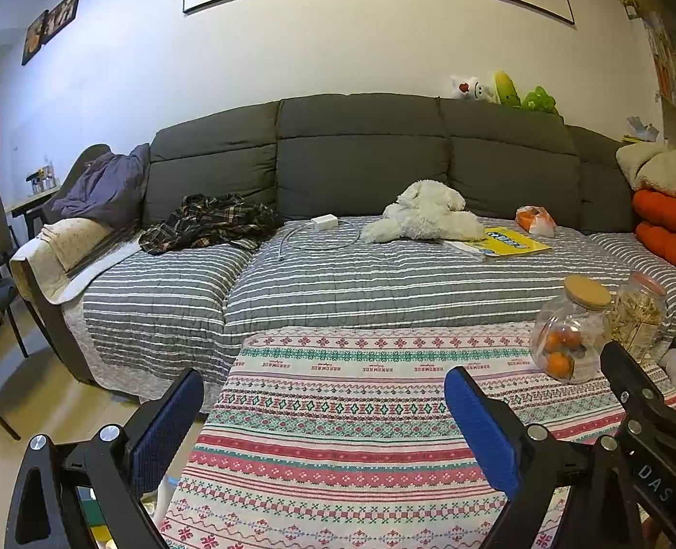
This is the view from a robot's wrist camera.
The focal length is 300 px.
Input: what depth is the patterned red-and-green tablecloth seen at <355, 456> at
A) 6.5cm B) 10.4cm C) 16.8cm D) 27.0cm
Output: D) 27.0cm
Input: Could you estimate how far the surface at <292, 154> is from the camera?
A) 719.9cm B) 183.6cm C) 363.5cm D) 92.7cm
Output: D) 92.7cm
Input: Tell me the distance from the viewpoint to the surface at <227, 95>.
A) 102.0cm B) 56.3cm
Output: A) 102.0cm
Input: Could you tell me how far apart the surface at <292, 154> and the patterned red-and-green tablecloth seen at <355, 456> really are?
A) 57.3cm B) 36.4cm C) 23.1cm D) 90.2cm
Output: D) 90.2cm
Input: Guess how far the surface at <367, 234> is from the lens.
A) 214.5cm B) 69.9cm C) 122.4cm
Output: B) 69.9cm
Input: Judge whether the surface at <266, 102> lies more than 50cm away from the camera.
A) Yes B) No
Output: A) Yes
